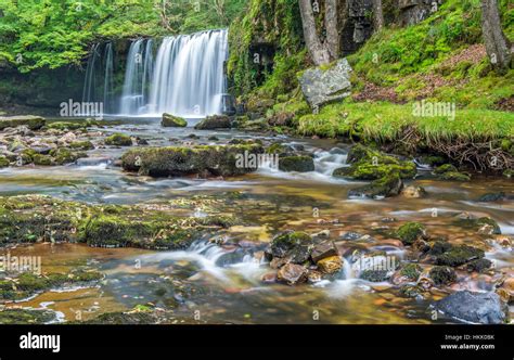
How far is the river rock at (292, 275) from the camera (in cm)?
559.0
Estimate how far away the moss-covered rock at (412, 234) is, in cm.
657.4
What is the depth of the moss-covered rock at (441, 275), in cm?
533.2
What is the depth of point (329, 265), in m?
5.793
